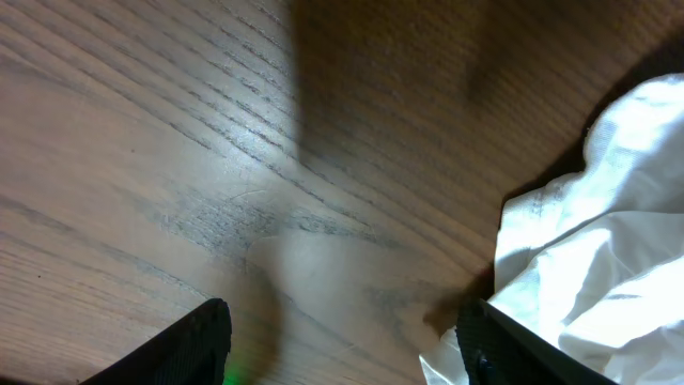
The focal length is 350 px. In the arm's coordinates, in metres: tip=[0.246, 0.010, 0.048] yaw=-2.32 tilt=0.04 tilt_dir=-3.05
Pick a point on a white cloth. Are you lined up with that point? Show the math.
White cloth: at (590, 258)
Where the gripper would land: (340, 204)
Offset right in the picture ≈ 0.106 m
Offset up in the picture ≈ -0.017 m
Picture right, in the arm's axes = (cos(yaw), sin(yaw)) = (cos(-2.32), sin(-2.32)) = (-0.681, -0.732)
Picture up, in the arm's axes = (-sin(yaw), cos(yaw)) = (0.732, -0.681)
Move = offset right * picture right + offset up * picture up = 0.106 * (-0.681, -0.732) + (-0.017) * (0.732, -0.681) = (-0.085, -0.066) m
Target = tip + move = (0.246, 0.010) + (-0.085, -0.066) = (0.161, -0.056) m
Distance to move = sqrt((-0.085)^2 + (-0.066)^2) = 0.108 m
Lined up (within 0.02 m)? 0.108 >= 0.02, so no
